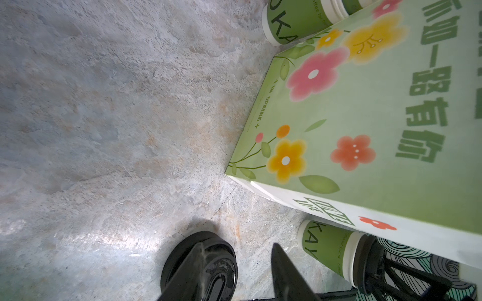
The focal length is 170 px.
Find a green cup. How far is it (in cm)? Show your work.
Position in the image: (332, 243)
Endpoints: (298, 244), (358, 259)
Apparent size = sqrt((358 - 298)**2 + (259 - 244)**2) = 62 px
Physical size ~ 11.0 cm
Depth = focal length * physical size / apparent size = 170 * 11.0 / 62 = 30.2 cm
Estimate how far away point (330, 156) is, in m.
0.137
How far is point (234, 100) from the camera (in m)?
0.242
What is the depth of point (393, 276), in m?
0.288
